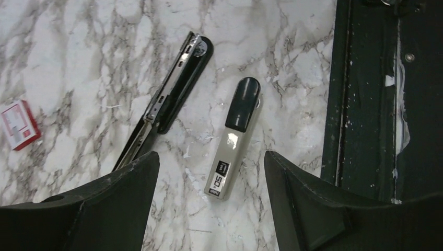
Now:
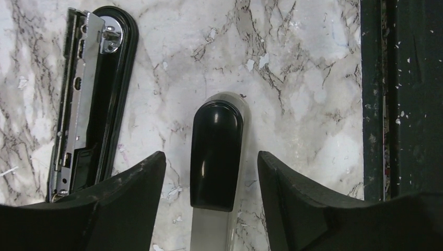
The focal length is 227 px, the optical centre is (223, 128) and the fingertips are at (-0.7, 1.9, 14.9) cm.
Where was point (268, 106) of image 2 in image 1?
[273, 102]
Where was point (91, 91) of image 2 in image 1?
[181, 71]
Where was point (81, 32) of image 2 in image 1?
[189, 42]
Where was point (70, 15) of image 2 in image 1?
[188, 34]
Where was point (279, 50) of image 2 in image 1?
[285, 75]
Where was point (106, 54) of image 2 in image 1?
[195, 56]
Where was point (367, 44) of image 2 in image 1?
[333, 82]
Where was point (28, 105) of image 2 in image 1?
[142, 74]
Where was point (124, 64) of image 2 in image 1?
[202, 64]
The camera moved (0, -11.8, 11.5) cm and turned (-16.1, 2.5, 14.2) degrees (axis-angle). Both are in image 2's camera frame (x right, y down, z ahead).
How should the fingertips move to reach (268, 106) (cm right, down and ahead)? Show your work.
Same point in image 1: (273, 102)
Lens distortion: small
With the camera's turn undone = (273, 102) rotated by (16.1, -2.5, -14.2) degrees = (250, 23)
Parallax in y = 23 − 106 = -83 px
Pixels from centre = 23 − 128 = -105 px
Depth = (focal length × move down − pixels from centre × move ahead) / parallax = (227 × (-11.8) − (-105) × 11.5) / (-83) = (-2678.6 − (-1207.5)) / (-83) = -1471.1 / (-83) = 17.7 cm
Right of the camera = (x − centre x) × depth / focal length = (268 − 223) × 17.7 / 227 = 3.5 cm
Down from the camera = (y − centre y) × depth / focal length = (106 − 128) × 17.7 / 227 = -1.7 cm
From the fingertips = (right, down, depth) − fingertips = (3.5, -1.7, 17.7) − (-0.7, 1.9, 14.9) = (4.2, -3.6, 2.8) cm
Between the fingers? no
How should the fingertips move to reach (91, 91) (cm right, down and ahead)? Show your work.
Same point in image 1: (181, 71)
Lens distortion: small
With the camera's turn undone = (181, 71) rotated by (16.1, -2.5, -14.2) degrees = (142, 11)
Parallax in y = 11 − 91 = -80 px
Pixels from centre = 11 − 128 = -117 px
Depth = (focal length × move down − pixels from centre × move ahead) / parallax = (227 × (-11.8) − (-117) × 11.5) / (-80) = (-2678.6 − (-1345.5)) / (-80) = -1333.1 / (-80) = 16.7 cm
Right of the camera = (x − centre x) × depth / focal length = (91 − 223) × 16.7 / 227 = -9.7 cm
Down from the camera = (y − centre y) × depth / focal length = (91 − 128) × 16.7 / 227 = -2.7 cm
From the fingertips = (right, down, depth) − fingertips = (-9.7, -2.7, 16.7) − (-0.7, 1.9, 14.9) = (-9.0, -4.6, 1.8) cm
Between the fingers? no
